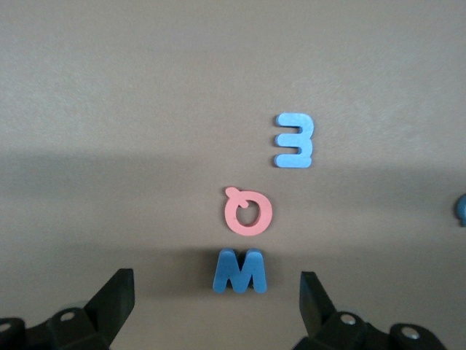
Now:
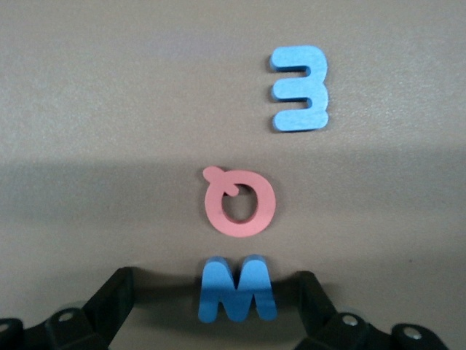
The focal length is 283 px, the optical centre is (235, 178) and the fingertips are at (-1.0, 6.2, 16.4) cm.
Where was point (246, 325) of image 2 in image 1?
[244, 294]
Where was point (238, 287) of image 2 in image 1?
[241, 269]
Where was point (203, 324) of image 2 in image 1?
[214, 293]
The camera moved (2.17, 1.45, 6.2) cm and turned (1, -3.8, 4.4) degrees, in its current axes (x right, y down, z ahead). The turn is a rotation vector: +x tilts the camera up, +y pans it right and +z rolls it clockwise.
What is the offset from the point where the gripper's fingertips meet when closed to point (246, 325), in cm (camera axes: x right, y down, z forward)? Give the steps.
Match in image 1: (244, 294)
Lens distortion: small
Without the rotation = (244, 294) rotated by (-1, 3.8, -4.4) degrees = (272, 299)
Parallax in x = 272 − 246 = 26 px
Pixels from centre = 272 − 235 = 37 px
Depth = (focal length × move right − pixels from centre × move ahead) ÷ parallax = (283 × 2.17 − 37 × 6.2) ÷ 26 = (614.11 − 229.4) ÷ 26 = 384.71 ÷ 26 = 14.8 cm
Right of the camera = (x − centre x) × depth ÷ focal length = (246 − 235) × 14.8 ÷ 283 = 0.6 cm
Down from the camera = (y − centre y) × depth ÷ focal length = (325 − 178) × 14.8 ÷ 283 = 7.7 cm
From the fingertips = (right, down, depth) − fingertips = (0.6, 7.7, 14.8) − (-1.0, 6.2, 16.4) = (1.6, 1.5, -1.6) cm
If I closed now, would that point be between the fingertips? maybe
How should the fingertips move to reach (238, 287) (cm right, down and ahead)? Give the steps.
Match in image 1: (241, 269)
Lens distortion: small
Without the rotation = (241, 269) rotated by (-1, 3.8, -4.4) degrees = (267, 273)
Parallax in x = 267 − 238 = 29 px
Pixels from centre = 267 − 235 = 32 px
Depth = (focal length × move right − pixels from centre × move ahead) ÷ parallax = (283 × 2.17 − 32 × 6.2) ÷ 29 = (614.11 − 198.4) ÷ 29 = 415.71 ÷ 29 = 14.3 cm
Right of the camera = (x − centre x) × depth ÷ focal length = (238 − 235) × 14.3 ÷ 283 = 0.2 cm
Down from the camera = (y − centre y) × depth ÷ focal length = (287 − 178) × 14.3 ÷ 283 = 5.5 cm
From the fingertips = (right, down, depth) − fingertips = (0.2, 5.5, 14.3) − (-1.0, 6.2, 16.4) = (1.2, -0.7, -2.1) cm
If I closed now, would that point be between the fingertips? yes
